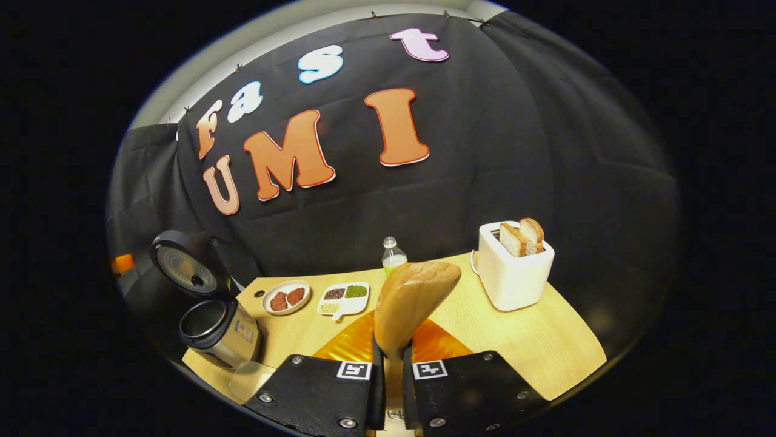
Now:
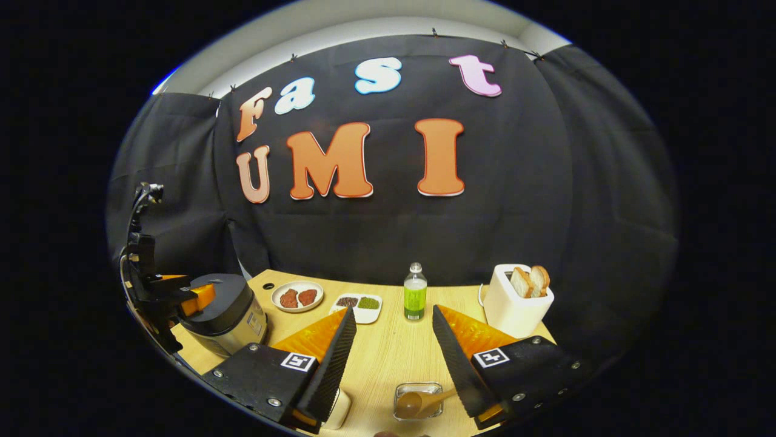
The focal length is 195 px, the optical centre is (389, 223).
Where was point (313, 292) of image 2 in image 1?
[300, 291]
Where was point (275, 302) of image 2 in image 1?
[266, 307]
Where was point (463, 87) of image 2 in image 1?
[408, 57]
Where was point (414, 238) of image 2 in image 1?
[389, 214]
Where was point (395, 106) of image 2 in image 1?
[341, 88]
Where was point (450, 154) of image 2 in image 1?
[406, 121]
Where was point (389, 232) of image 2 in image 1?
[362, 213]
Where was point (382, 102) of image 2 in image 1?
[327, 87]
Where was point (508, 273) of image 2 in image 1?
[495, 232]
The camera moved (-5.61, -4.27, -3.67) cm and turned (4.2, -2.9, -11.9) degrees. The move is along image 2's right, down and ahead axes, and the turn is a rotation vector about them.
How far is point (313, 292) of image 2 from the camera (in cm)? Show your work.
Same point in image 1: (300, 291)
Lens distortion: too large to triangulate
Depth by eye ≈ 66.3 cm
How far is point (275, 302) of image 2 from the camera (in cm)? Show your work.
Same point in image 1: (266, 307)
Lens distortion: too large to triangulate
Depth by eye ≈ 57.5 cm
